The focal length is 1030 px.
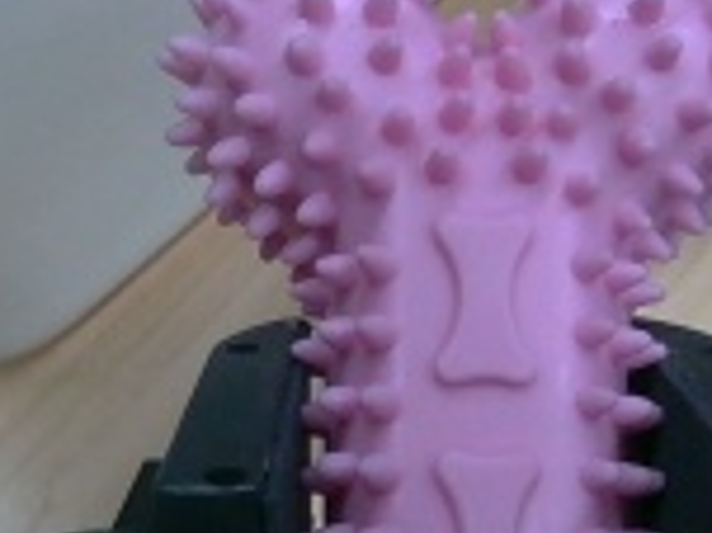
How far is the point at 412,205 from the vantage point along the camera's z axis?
9.1 cm

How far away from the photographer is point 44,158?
20.1 cm

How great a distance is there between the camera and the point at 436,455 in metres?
0.085

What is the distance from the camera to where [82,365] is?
0.859 ft

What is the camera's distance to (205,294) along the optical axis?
0.274 m

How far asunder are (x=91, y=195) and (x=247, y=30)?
13.5 centimetres

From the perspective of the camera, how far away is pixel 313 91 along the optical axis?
0.094 metres

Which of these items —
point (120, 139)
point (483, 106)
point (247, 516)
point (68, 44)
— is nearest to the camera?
point (247, 516)

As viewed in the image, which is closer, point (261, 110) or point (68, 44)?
point (261, 110)

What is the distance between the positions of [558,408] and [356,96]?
33 mm

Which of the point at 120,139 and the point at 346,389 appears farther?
the point at 120,139

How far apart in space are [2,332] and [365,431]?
0.173m

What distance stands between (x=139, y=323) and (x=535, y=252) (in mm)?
194

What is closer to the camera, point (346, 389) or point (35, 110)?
point (346, 389)

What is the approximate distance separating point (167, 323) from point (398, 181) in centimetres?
18.7

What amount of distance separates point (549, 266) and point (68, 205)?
150mm

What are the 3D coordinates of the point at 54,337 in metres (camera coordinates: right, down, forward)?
(-0.076, 0.018, 0.257)

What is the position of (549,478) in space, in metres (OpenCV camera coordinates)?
(0.016, 0.018, 0.084)

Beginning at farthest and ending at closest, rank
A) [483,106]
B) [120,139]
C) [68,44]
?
1. [120,139]
2. [68,44]
3. [483,106]

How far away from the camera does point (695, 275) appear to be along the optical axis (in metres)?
0.286

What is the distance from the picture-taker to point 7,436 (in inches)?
9.88

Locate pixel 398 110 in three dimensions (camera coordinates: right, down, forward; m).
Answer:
(0.004, -0.014, 0.091)

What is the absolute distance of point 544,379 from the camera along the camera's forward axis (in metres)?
0.087
